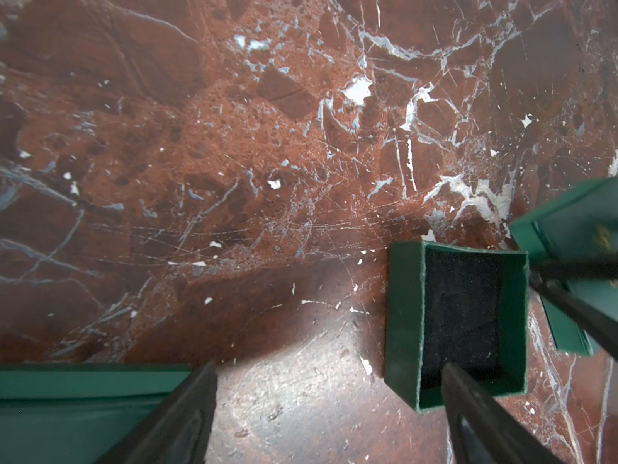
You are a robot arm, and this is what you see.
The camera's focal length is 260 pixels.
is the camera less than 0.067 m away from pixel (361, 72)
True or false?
False

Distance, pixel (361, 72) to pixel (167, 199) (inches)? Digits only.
5.2

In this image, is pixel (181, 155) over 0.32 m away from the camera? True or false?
False

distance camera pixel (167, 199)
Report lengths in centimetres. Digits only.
13.0

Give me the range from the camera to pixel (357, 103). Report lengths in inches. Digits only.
6.3

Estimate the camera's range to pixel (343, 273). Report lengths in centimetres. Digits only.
15.3

